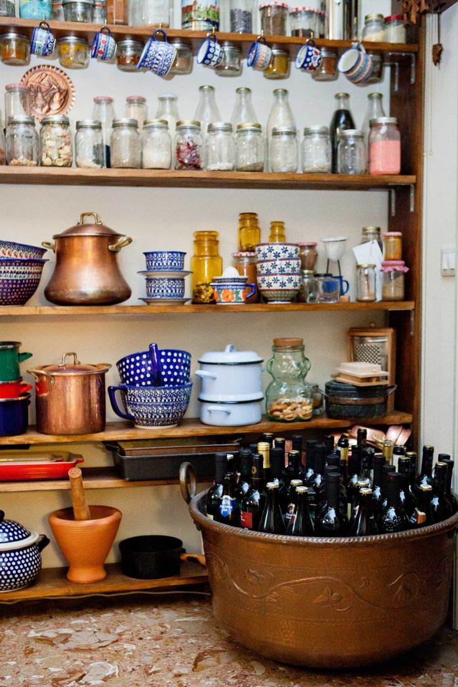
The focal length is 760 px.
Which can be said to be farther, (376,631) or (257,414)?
(257,414)

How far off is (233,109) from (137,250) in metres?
0.61

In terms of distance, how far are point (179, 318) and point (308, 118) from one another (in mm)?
885

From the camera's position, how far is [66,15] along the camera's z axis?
2.44 metres

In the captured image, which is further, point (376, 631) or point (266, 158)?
point (266, 158)

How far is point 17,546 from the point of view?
7.95 feet

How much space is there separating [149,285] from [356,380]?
2.56 ft

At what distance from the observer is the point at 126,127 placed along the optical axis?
248cm

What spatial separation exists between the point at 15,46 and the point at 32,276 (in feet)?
2.38

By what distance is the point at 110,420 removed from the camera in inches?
109

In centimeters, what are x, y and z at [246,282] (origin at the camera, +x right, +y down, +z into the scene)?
(6, -21, 266)

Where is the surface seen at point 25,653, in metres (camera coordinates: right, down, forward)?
(-0.60, 0.91, 2.24)

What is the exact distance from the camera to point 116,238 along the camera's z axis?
2.53m

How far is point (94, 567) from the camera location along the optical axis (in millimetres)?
2557

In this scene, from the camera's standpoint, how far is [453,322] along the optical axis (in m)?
2.48

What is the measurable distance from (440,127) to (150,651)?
1.90 meters

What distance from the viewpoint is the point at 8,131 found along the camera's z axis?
7.96 ft

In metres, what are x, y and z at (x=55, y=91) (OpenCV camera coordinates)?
(-0.60, -0.87, 2.63)

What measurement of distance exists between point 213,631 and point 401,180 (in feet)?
5.32

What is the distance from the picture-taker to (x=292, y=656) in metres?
2.04
